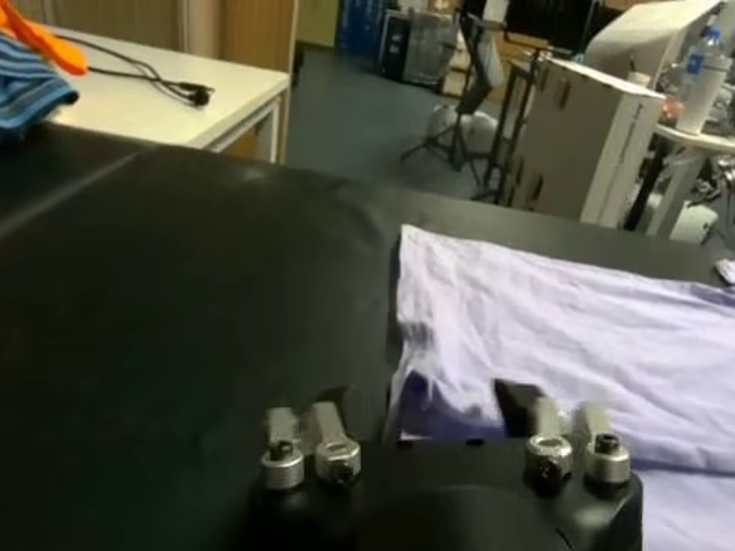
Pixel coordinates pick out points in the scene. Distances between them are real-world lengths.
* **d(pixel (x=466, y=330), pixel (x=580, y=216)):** 109.5cm
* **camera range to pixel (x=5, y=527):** 19.4cm
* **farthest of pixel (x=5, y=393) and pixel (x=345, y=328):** Pixel (x=345, y=328)
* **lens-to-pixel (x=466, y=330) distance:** 32.8cm
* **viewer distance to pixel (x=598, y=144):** 121.1cm
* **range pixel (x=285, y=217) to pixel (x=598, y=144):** 104.8cm
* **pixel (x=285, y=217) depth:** 45.3cm
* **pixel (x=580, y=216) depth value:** 127.9cm
